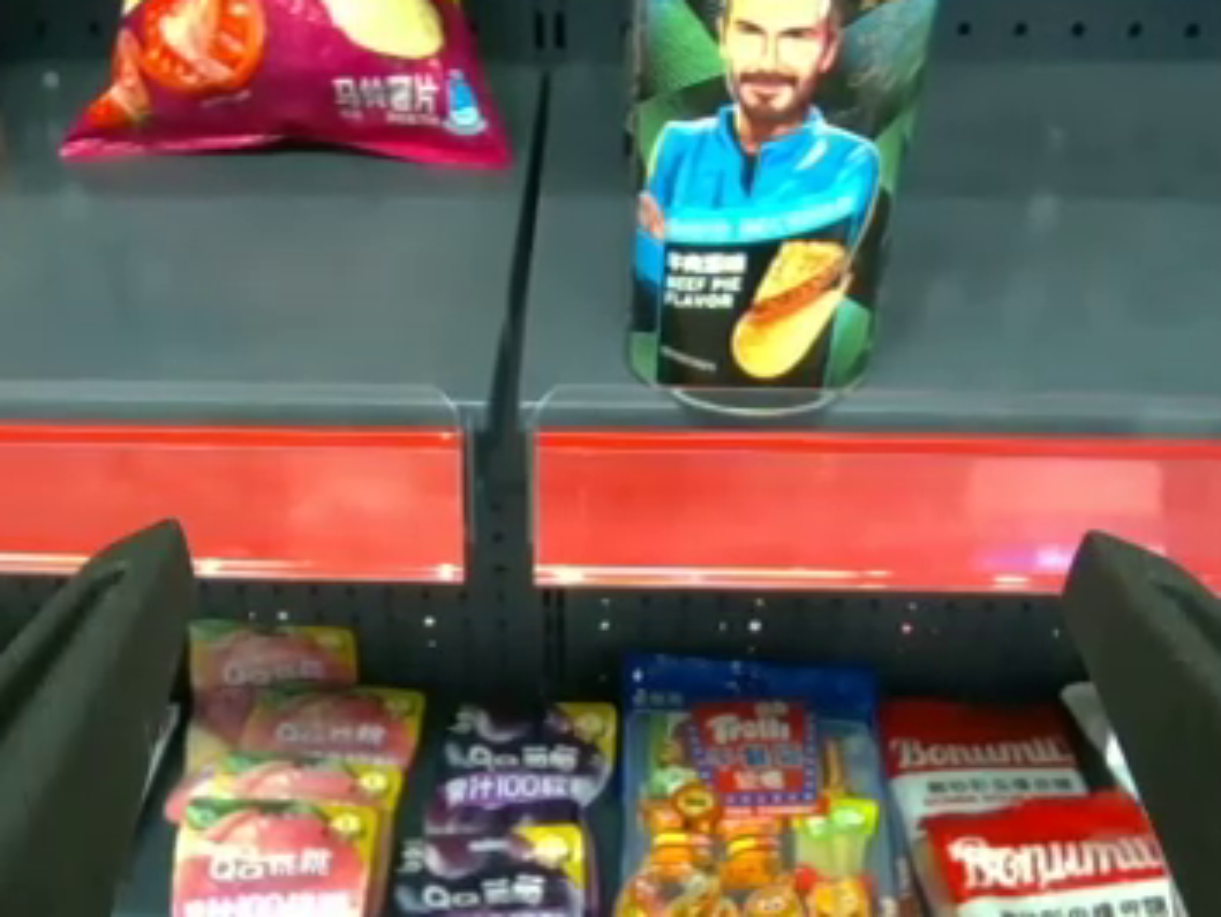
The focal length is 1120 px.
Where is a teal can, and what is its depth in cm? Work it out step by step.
Position in the image: (779, 185)
Endpoints: (636, 190), (889, 194)
Apparent span = √((889 - 636)² + (194 - 190)²) = 253 px
True span ≈ 5.8 cm
Distance from the camera = focal length × true span / apparent span = 1120 × 5.8 / 253 = 25.7 cm
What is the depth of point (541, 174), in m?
0.412
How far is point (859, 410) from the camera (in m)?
0.278
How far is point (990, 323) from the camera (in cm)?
31.2
